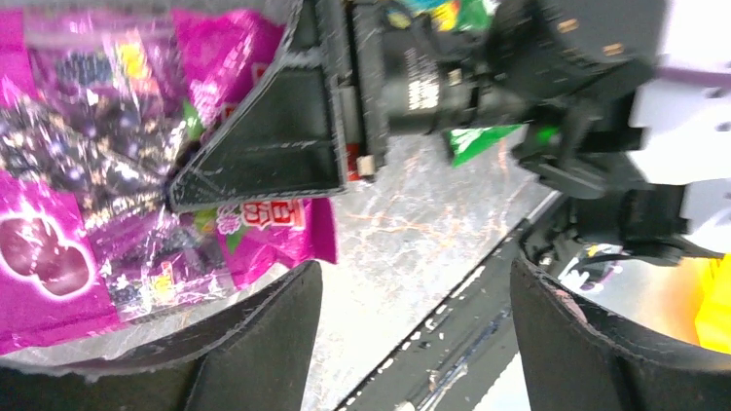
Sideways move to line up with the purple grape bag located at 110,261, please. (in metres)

Probably 0.124 m to the left.

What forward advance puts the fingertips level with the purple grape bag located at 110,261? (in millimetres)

It's 14 mm.

